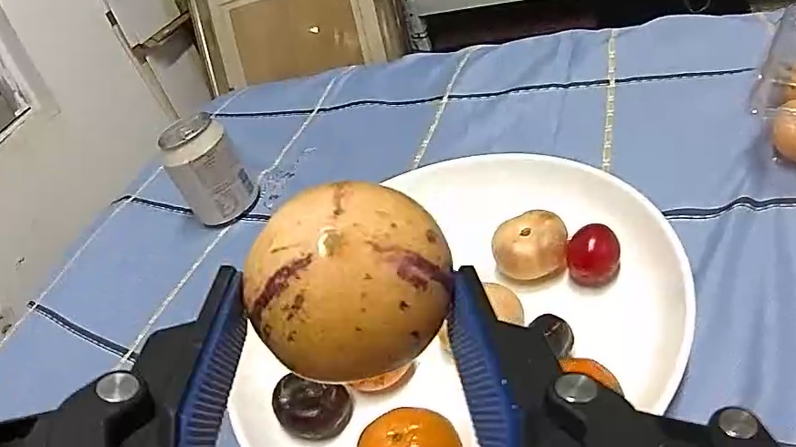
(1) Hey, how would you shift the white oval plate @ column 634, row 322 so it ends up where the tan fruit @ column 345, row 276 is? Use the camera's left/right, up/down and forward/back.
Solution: 14.9 cm to the left, 6.8 cm up, 14.9 cm back
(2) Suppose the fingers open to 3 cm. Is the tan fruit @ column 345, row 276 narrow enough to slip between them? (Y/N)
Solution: N
